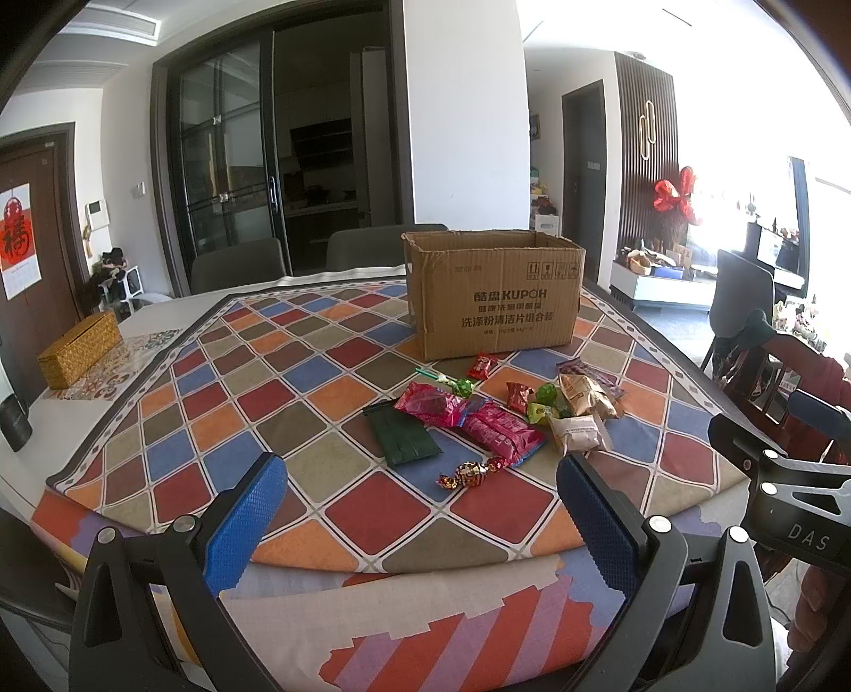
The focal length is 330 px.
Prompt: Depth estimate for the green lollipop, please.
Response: 35.7 centimetres

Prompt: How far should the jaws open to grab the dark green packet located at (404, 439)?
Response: 4.9 centimetres

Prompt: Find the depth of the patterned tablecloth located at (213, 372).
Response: 44.9 centimetres

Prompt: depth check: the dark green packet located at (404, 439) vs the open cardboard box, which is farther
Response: The open cardboard box

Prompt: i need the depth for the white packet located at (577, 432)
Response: 27.6 centimetres

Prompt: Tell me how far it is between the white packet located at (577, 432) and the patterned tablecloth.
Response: 51.3 centimetres

